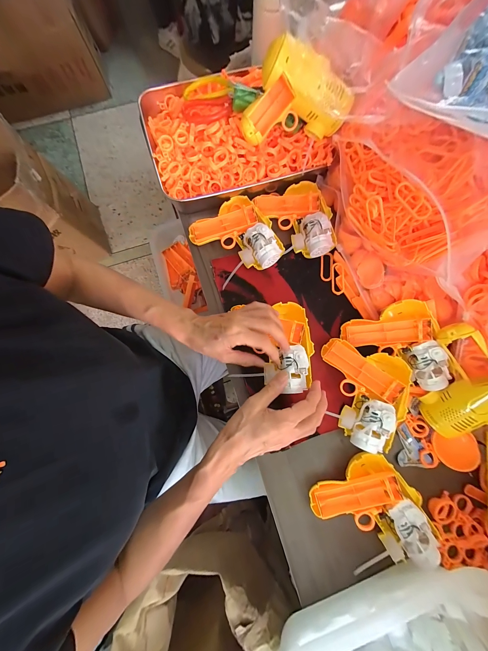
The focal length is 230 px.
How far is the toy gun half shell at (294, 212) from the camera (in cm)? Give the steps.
Endpoints: (288, 187), (326, 253)
Real span: about 13.1 cm
Apparent span = sqrt((326 - 288)^2 + (253 - 187)^2) = 76 px
Distance = focal length * real span / apparent span = 230 * 13.1 / 76 = 39.6 cm
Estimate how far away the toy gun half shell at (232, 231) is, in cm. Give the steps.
Endpoints: (224, 202), (267, 268)
Real span: about 13.2 cm
Apparent span = sqrt((267 - 224)^2 + (268 - 202)^2) = 79 px
Distance = focal length * real span / apparent span = 230 * 13.2 / 79 = 38.4 cm
